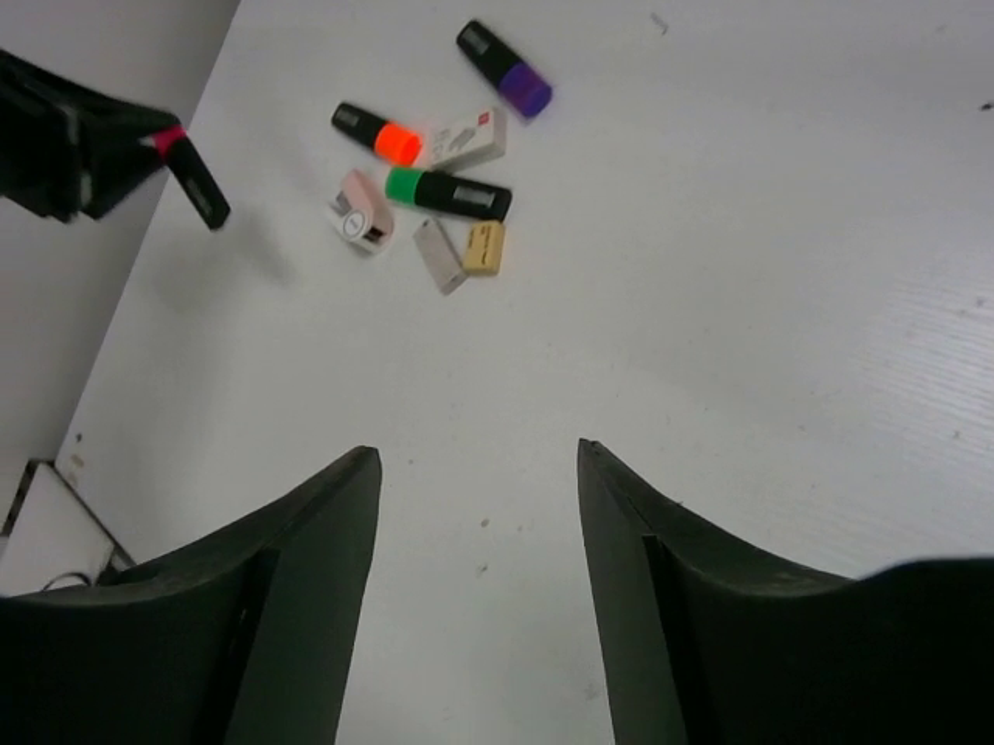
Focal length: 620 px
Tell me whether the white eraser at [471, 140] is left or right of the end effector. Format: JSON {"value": "left"}
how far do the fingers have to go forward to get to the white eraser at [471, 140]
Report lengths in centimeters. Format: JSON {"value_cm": 30.8}
